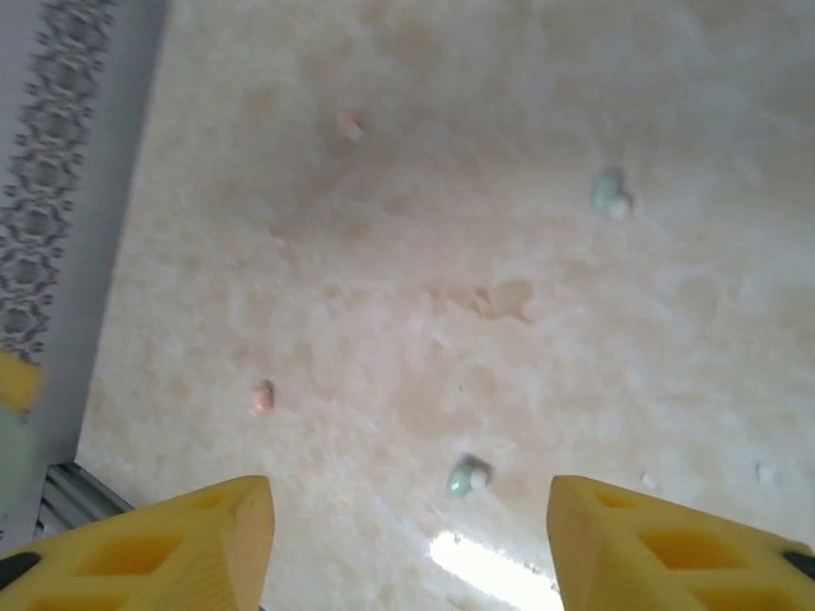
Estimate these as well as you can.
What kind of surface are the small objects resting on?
A beige, marble-patterned surface
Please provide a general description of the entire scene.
Several small pink, green and white objects are scattered across a beige, mottled surface. A pale strip with a dark ornamental pattern runs along the left side, and two yellow gripper fingers are visible at the bottom. A bright reflection appears on the surface near the lower edge.
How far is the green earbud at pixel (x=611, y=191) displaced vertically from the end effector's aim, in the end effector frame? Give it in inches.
0.4 inches up
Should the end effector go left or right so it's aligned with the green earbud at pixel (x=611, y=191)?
right
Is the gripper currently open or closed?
The gripper is open.
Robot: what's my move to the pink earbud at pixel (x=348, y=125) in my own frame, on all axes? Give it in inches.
1.8 inches to the left, 1.3 inches up and 13.9 inches forward
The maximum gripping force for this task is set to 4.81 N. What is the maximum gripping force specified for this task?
The maximum gripping force is 4.81 N.
